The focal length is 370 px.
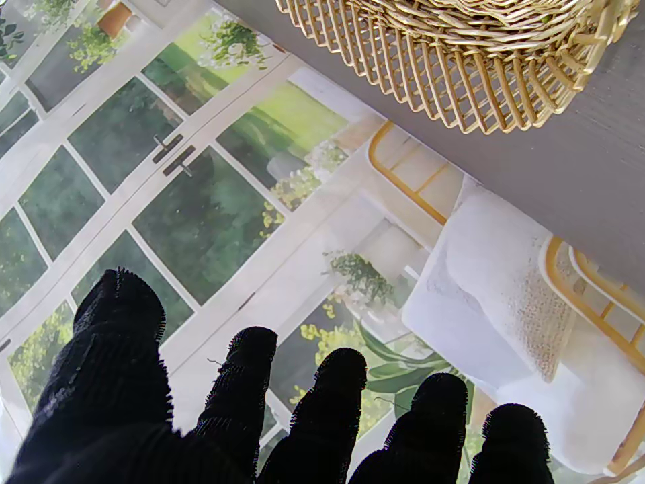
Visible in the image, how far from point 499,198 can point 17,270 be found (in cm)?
87.9

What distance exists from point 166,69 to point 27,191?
0.395 m

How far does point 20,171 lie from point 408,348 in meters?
0.870

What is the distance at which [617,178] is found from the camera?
1.053ft

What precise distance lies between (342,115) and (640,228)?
0.409 meters

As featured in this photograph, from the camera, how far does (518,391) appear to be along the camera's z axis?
0.469 metres

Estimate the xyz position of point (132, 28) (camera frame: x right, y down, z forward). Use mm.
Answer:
(-413, -461, 772)

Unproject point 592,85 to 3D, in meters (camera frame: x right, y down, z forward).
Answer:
(0.179, -0.104, 0.267)

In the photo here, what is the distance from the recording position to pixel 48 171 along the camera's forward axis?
72.8cm

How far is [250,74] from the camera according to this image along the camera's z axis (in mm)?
671

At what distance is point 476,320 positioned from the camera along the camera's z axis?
1.625 feet

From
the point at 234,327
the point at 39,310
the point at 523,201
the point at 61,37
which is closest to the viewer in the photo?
the point at 523,201

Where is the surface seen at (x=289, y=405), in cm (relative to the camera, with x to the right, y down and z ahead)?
(-5.0, 24.1, 53.0)

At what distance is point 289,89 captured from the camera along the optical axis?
2.117ft

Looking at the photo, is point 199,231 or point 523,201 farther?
point 199,231

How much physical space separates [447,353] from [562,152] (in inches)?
10.67

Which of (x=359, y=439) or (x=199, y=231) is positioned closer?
(x=359, y=439)

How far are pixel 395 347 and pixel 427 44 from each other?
0.370 meters

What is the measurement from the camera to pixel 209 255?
598 mm

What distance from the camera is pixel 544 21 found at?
0.236 metres

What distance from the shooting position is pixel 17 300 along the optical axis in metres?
0.665

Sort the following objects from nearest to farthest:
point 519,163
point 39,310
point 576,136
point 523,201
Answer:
point 576,136, point 519,163, point 523,201, point 39,310

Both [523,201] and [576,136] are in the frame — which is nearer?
[576,136]
